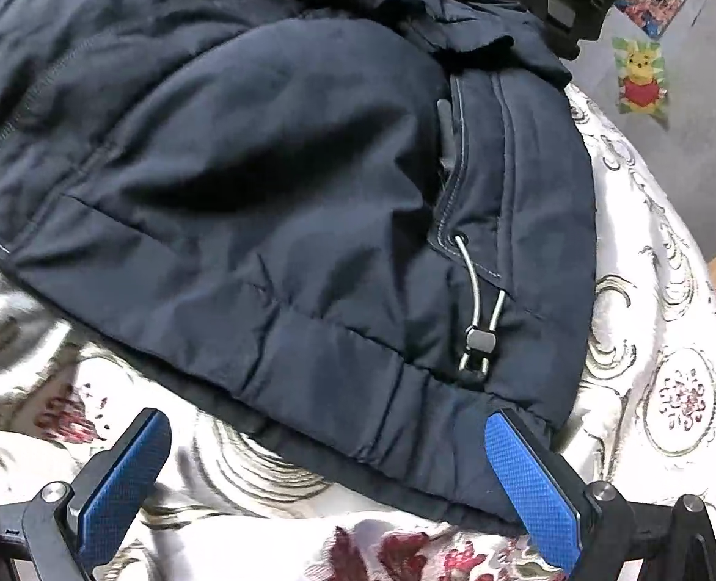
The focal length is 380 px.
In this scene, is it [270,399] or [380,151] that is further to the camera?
[380,151]

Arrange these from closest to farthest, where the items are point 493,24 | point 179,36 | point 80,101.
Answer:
1. point 80,101
2. point 179,36
3. point 493,24

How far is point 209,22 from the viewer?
168mm

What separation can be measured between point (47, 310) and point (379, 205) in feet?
0.467

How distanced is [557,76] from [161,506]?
412mm

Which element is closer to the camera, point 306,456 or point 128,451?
point 128,451

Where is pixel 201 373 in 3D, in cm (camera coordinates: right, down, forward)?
(-4.6, 2.5, 10.3)

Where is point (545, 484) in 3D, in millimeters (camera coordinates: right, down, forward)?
(45, 44, 71)

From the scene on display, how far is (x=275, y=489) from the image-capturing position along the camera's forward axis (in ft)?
0.366

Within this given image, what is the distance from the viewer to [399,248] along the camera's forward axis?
0.139 metres

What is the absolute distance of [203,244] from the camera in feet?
0.430

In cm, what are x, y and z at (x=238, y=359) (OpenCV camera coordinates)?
(-3.6, 2.1, 10.8)

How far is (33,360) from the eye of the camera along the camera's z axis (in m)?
0.103

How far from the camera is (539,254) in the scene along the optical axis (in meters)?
0.155

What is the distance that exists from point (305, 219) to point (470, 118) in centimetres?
11.7

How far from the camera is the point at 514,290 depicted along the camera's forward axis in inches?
5.55

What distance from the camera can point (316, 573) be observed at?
8.6 cm

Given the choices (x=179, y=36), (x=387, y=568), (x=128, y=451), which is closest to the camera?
(x=128, y=451)

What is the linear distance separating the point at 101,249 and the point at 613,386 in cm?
23.1

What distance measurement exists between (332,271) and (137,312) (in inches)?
2.74

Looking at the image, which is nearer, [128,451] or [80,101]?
[128,451]

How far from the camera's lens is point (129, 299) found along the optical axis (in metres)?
0.111

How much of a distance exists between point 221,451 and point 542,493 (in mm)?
99
